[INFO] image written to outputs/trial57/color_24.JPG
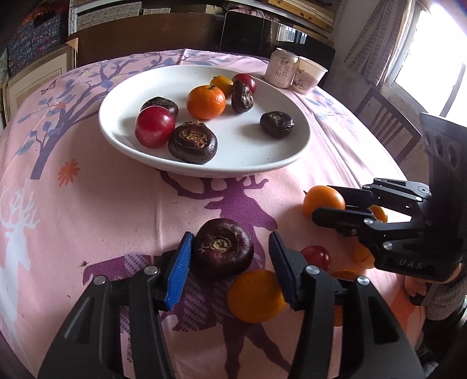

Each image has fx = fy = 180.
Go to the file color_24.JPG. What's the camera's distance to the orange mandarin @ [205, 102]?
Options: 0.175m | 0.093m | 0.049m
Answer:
0.175m
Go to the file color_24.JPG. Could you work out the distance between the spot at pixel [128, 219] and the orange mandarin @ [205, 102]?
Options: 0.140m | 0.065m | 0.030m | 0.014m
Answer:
0.140m
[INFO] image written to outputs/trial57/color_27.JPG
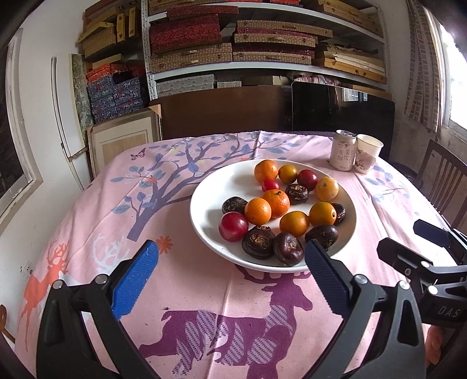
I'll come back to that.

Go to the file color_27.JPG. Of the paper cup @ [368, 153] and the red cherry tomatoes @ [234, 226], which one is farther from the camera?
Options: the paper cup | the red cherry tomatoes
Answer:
the paper cup
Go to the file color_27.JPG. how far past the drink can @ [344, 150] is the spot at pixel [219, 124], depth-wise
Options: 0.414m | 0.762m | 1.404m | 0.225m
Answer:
0.762m
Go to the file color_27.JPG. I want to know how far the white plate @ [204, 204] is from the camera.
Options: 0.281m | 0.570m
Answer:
0.281m
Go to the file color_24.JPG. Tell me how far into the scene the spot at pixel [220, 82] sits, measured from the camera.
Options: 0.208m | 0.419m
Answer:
0.208m
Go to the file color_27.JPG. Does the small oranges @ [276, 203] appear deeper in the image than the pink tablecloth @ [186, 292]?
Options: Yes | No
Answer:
Yes
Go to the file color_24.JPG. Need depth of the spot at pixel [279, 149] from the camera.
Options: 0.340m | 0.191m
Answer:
0.191m
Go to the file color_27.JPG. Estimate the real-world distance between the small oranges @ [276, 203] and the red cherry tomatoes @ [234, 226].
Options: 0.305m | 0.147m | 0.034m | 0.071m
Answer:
0.071m
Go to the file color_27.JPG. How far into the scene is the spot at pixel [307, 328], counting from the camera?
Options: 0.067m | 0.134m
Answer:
0.134m
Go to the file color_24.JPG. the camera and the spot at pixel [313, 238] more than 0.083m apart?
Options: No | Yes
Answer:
Yes
